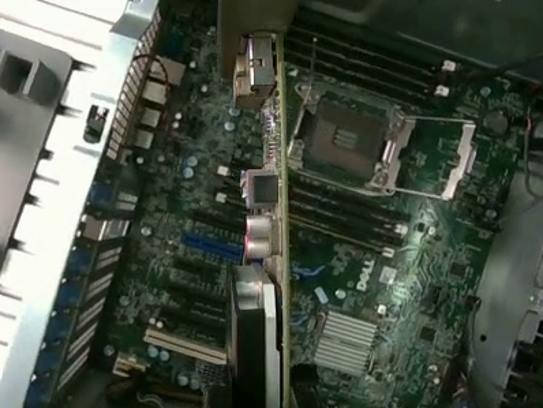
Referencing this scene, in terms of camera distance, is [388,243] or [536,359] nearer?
[536,359]

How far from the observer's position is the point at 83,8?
44.3 cm

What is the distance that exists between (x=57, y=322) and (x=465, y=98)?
1.171ft

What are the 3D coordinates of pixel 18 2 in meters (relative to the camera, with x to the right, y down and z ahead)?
(-0.213, -0.170, 0.439)

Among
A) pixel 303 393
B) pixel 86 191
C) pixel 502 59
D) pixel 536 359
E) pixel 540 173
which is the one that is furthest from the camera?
pixel 540 173

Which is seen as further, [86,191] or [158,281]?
[158,281]

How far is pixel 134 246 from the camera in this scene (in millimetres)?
423

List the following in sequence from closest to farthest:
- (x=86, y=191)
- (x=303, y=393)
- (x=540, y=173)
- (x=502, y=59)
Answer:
(x=303, y=393) → (x=86, y=191) → (x=502, y=59) → (x=540, y=173)

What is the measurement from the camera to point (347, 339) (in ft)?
1.425

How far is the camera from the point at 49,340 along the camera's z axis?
302mm

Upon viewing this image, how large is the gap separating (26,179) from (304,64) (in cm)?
24.7

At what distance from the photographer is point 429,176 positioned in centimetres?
44.9

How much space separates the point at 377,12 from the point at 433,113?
9.3 centimetres

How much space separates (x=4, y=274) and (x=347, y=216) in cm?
28.7

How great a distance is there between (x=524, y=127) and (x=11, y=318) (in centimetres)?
45.2

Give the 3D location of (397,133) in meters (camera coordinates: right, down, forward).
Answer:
(0.100, -0.057, 0.441)

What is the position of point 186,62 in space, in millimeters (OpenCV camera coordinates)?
(-69, -114, 430)

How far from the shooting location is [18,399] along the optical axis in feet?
0.881

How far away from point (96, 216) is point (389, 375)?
0.890ft

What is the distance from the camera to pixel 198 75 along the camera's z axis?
0.432 meters

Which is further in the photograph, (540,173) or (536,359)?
(540,173)

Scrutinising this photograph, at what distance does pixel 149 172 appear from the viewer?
425mm

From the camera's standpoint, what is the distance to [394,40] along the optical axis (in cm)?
44.7
